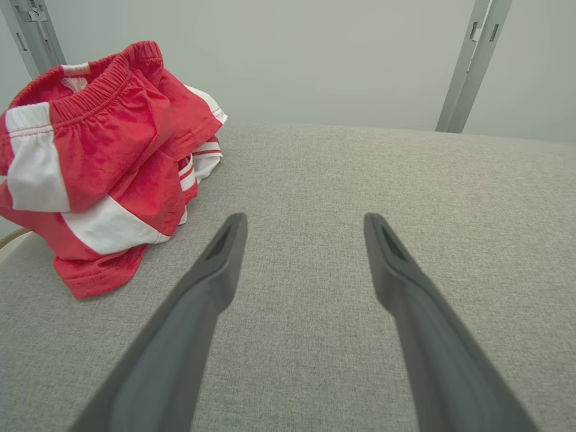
Distance of the surface at (180, 296) from camera < 3.5 cm?
[A] Yes [B] No
B
How much distance separates the camera from the surface at (465, 57)?
[A] 39.6 cm [B] 64.4 cm
B
Tell me the distance between the camera and the surface at (515, 110).
[A] 70.6 cm [B] 9.3 cm [C] 35.9 cm [D] 18.3 cm
A
Depth of the surface at (551, 257) from the viewer?
[A] 24.5 cm [B] 191.1 cm [C] 96.3 cm [D] 48.5 cm
A
Depth to the surface at (39, 253), please.
[A] 26.7 cm [B] 40.2 cm [C] 60.6 cm [D] 17.7 cm
A
Of the surface at (472, 204) and the surface at (5, 301), is the latter farther from the camera?
[A] No [B] Yes
A
How much distance lies between the surface at (180, 296) and the surface at (551, 257), point to point?
[A] 15.5 cm [B] 30.9 cm [C] 7.8 cm [D] 61.7 cm
B
Find the real distance, not the image one, between the surface at (472, 204) and the surface at (515, 110).
[A] 164.3 cm [B] 268.0 cm [C] 100.7 cm [D] 61.7 cm
D
